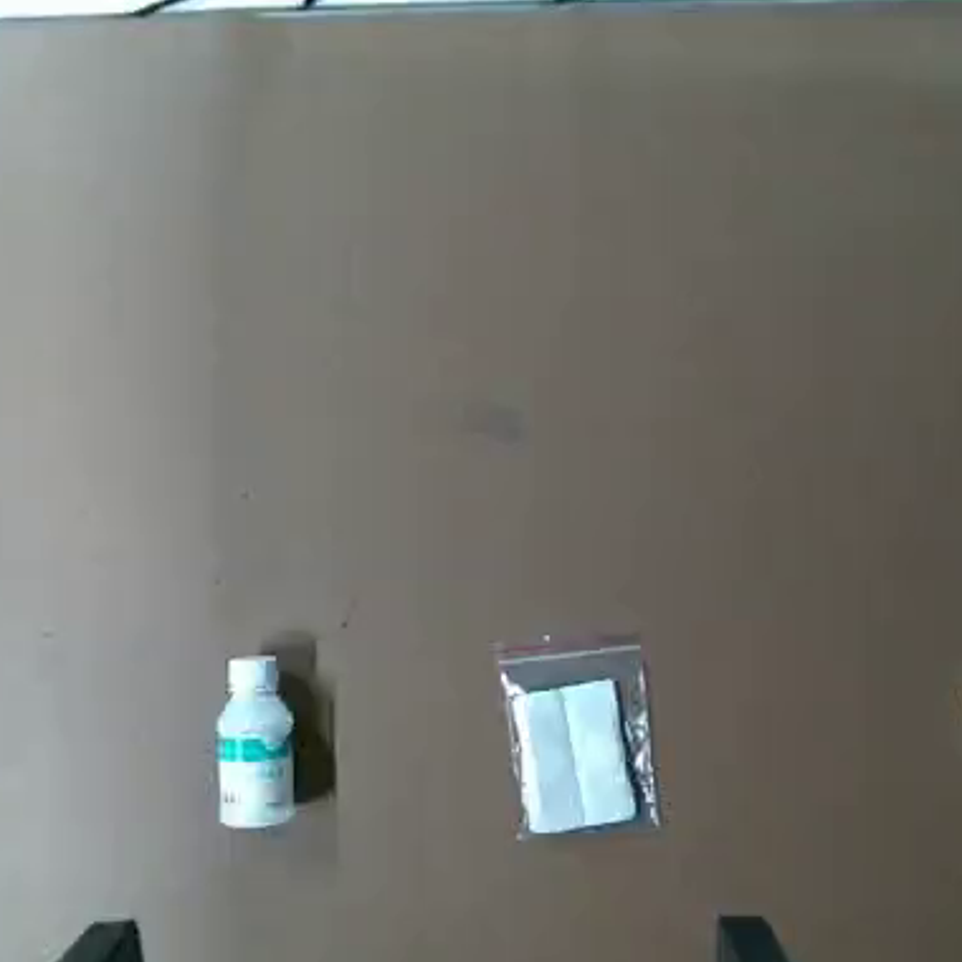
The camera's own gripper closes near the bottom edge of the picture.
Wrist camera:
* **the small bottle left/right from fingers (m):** left: 0.134
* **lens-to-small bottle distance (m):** 0.583
